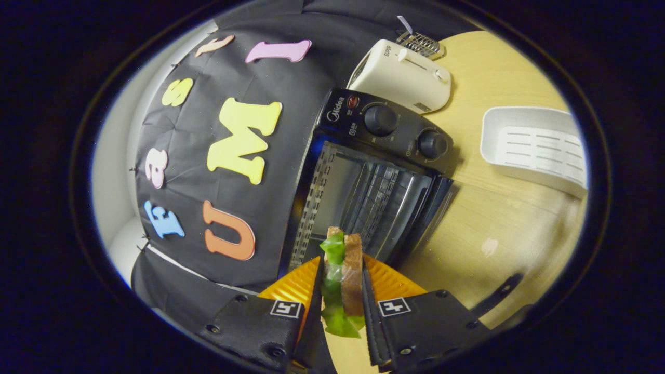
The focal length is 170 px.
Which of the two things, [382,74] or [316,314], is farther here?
[382,74]

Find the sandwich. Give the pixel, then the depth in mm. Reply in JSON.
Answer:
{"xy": [342, 275], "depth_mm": 108}

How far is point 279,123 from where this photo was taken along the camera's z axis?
554 mm

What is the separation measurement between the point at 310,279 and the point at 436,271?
19.7cm

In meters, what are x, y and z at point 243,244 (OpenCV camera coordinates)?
(-0.458, 0.305, 0.703)

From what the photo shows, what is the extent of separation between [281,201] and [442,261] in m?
0.604

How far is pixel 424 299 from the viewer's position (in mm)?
56

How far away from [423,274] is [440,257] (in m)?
0.045

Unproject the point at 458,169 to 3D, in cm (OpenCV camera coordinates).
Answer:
(17.6, -3.6, 18.9)

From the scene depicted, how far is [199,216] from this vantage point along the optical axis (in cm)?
63.3

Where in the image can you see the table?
[498, 218]

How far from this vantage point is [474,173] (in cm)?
16.2

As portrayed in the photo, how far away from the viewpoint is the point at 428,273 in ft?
0.638

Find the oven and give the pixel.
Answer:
[374, 176]

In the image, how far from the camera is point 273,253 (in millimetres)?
727

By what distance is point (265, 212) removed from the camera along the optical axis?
26.11 inches

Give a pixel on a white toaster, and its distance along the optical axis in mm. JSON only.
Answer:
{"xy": [399, 76], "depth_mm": 182}

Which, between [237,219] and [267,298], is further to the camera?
[237,219]

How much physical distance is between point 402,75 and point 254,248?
35.47 inches

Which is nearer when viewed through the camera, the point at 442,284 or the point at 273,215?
the point at 442,284

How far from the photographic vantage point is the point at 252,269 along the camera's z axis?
74.6 cm

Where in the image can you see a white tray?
[535, 148]
